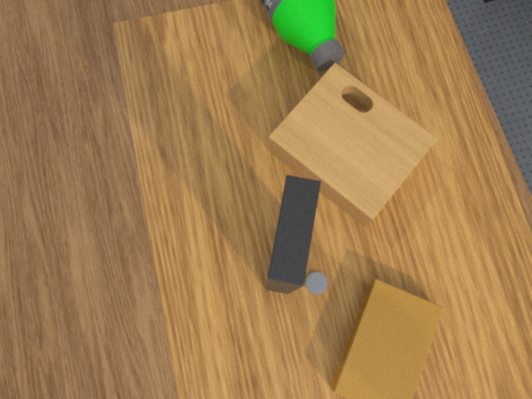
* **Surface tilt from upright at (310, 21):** 57°
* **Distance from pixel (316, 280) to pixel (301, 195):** 17.0 cm
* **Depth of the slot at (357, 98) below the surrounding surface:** 2.5 cm
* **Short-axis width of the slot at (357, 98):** 1.7 cm
